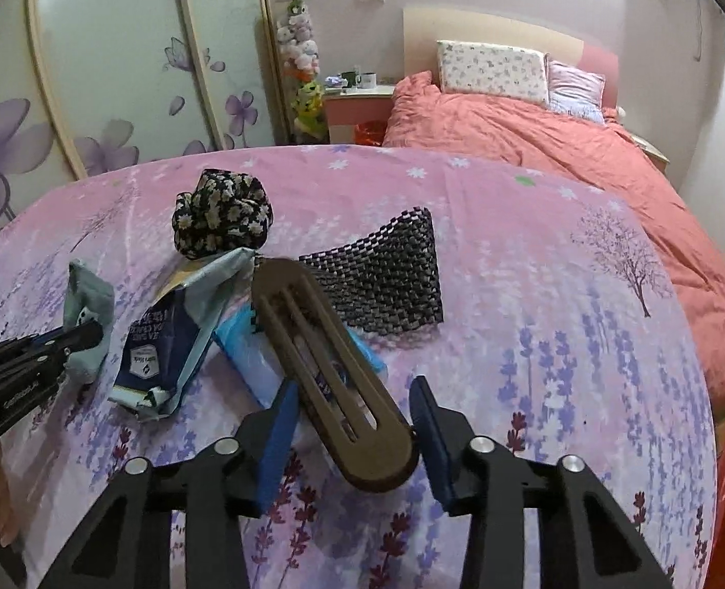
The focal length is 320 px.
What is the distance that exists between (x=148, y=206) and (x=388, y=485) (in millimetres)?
370

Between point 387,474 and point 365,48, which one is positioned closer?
point 387,474

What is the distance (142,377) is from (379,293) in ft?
0.45

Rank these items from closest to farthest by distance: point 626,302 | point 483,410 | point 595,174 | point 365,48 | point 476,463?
point 476,463, point 483,410, point 626,302, point 595,174, point 365,48

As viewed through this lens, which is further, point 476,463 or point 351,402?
point 351,402

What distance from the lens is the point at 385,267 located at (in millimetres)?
193

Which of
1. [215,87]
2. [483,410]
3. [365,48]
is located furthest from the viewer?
[365,48]

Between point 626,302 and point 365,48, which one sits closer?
point 626,302

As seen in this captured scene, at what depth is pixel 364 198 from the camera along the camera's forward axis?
260mm

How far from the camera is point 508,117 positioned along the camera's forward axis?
1.21 meters

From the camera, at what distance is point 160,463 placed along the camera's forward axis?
0.396ft

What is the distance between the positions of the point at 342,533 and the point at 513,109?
175.9cm

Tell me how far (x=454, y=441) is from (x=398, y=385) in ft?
0.24

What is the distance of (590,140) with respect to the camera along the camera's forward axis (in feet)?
3.65

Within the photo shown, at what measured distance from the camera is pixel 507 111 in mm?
1271

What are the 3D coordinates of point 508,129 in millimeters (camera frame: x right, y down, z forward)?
(622, -708, 1110)

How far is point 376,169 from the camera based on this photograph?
29.6 centimetres

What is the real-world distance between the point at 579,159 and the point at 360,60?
4.830ft

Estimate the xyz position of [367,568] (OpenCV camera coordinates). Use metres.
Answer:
(0.003, 0.112, 0.093)

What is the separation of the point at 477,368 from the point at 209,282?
15.2 cm

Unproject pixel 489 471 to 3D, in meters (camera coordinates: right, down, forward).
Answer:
(0.031, 0.042, 0.062)

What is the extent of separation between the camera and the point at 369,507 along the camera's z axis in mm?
111

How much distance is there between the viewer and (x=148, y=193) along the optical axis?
31.8 centimetres
